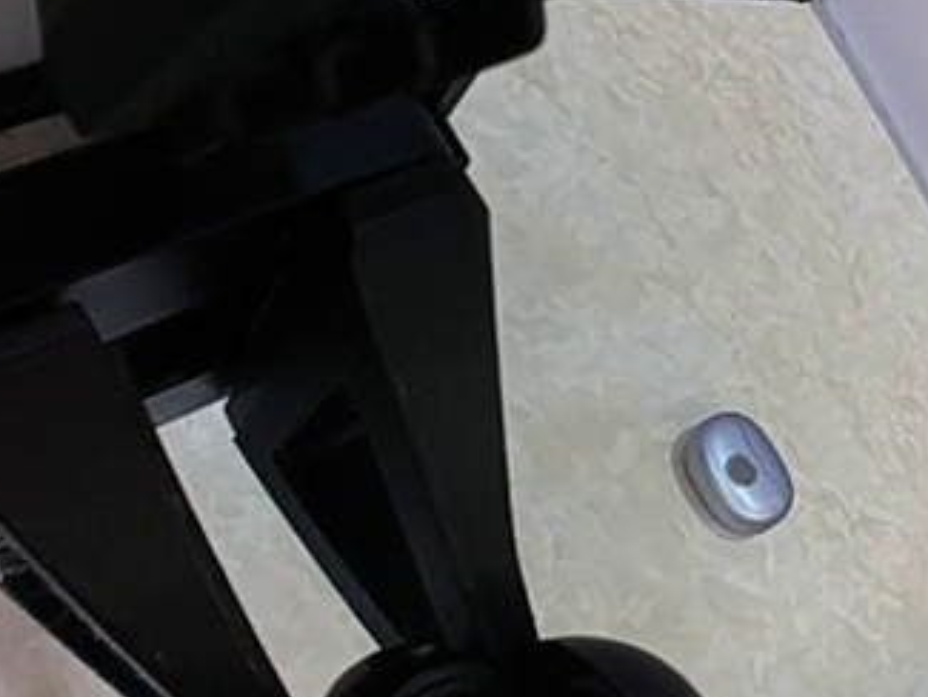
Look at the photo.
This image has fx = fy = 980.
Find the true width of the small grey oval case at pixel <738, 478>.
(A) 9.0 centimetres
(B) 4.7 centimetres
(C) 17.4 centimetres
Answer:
(B) 4.7 centimetres
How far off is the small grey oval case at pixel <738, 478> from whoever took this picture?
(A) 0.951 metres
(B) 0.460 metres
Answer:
(B) 0.460 metres
